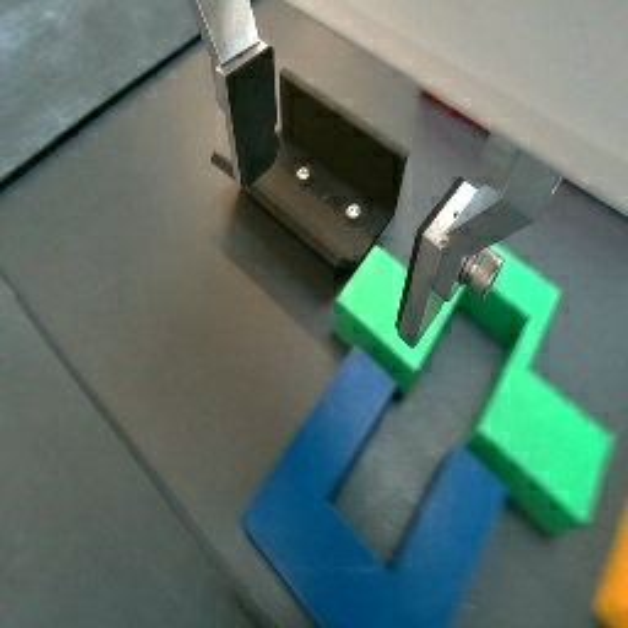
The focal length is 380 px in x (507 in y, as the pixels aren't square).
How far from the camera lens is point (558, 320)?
0.277 meters

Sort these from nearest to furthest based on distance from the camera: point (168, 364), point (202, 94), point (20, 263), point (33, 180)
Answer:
point (168, 364)
point (20, 263)
point (33, 180)
point (202, 94)

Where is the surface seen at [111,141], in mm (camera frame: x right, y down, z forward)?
(-179, -119, 348)

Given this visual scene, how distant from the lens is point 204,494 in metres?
0.226

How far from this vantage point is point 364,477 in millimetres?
231

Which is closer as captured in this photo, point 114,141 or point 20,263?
point 20,263

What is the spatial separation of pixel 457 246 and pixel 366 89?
316 mm

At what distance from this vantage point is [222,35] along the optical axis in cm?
14.6

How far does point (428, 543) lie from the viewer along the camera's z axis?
0.189 m

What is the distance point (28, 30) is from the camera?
1.072 ft

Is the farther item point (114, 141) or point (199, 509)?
point (114, 141)

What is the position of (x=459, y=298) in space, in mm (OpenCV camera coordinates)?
(103, -8, 258)

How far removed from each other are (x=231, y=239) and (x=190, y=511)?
0.507 feet

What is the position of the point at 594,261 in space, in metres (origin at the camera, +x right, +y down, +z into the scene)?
(0.227, -0.031, 0.299)

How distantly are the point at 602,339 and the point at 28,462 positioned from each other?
14.29 inches

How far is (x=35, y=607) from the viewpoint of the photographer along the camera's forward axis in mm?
152

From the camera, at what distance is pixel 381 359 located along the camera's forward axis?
246 millimetres

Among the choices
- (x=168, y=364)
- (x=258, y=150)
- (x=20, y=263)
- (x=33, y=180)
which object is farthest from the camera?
(x=33, y=180)

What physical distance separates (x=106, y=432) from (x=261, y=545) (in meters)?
0.110

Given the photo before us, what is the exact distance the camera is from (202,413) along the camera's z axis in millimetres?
246

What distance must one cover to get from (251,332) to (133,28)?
276 millimetres

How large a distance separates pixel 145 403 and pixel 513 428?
0.224m

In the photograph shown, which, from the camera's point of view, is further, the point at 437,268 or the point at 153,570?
the point at 153,570
